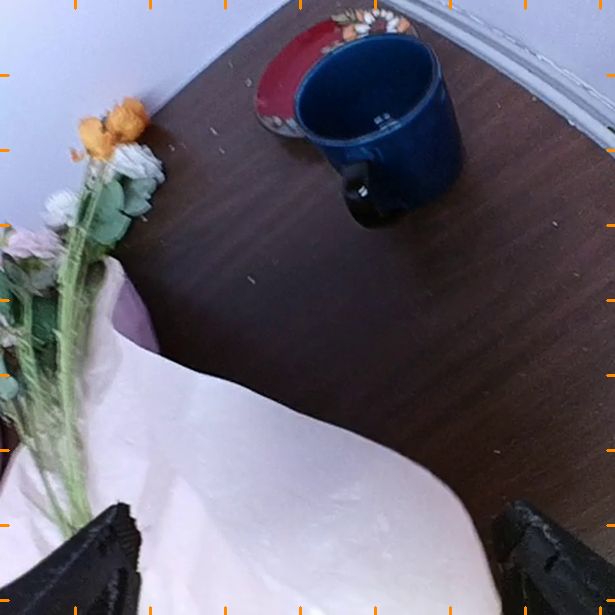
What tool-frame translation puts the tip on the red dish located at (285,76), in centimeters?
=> 2.7cm left, 11.6cm up and 37.1cm forward
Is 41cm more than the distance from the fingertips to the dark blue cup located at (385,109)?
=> yep
